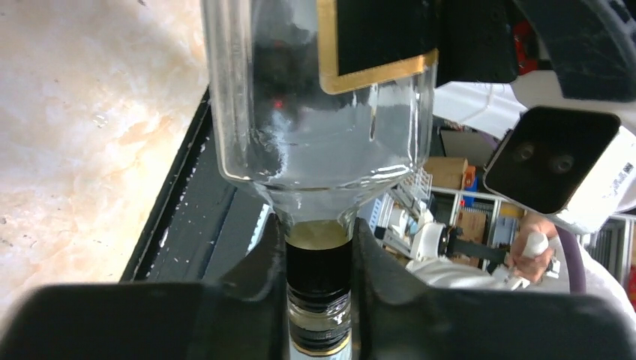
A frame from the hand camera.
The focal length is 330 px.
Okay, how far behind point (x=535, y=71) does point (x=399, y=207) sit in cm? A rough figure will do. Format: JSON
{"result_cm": 71}
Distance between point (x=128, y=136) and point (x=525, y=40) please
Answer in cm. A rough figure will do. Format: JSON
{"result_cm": 28}
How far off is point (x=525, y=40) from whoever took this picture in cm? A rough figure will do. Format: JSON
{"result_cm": 12}
